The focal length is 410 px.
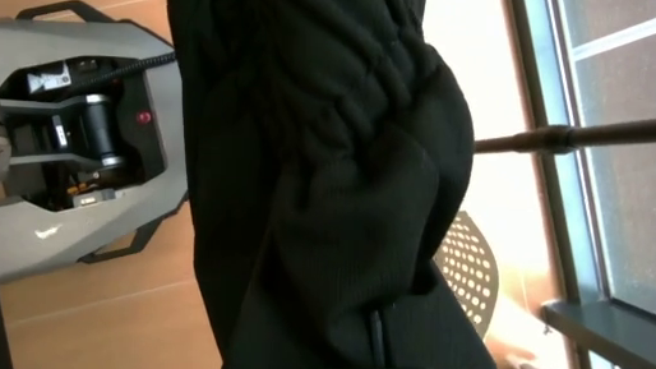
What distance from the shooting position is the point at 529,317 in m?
1.391

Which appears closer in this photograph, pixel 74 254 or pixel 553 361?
pixel 74 254

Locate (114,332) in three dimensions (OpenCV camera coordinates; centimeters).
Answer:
(-62.3, 43.2, 115.1)

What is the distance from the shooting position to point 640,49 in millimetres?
1118

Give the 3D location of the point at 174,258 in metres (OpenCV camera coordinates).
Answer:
(-0.444, 0.214, 1.158)

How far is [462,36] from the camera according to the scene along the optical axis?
124.1cm

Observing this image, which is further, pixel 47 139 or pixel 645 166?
pixel 645 166

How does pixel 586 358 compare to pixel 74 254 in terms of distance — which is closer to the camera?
pixel 74 254

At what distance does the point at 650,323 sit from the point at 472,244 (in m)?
0.607

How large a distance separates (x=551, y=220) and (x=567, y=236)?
69mm

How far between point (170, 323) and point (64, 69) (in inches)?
29.02

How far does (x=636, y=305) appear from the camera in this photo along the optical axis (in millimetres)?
1297

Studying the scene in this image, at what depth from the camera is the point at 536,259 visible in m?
1.380

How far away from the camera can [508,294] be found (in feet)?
4.498

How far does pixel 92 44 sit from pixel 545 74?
4.036 feet

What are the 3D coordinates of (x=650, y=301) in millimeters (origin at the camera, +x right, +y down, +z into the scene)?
(955, 349, 1280)

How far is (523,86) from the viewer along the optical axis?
4.193 ft

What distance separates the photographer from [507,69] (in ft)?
4.143

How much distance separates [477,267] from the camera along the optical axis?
1.037 metres

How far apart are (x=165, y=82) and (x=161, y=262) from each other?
53.0 centimetres

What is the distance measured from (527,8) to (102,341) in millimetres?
1574
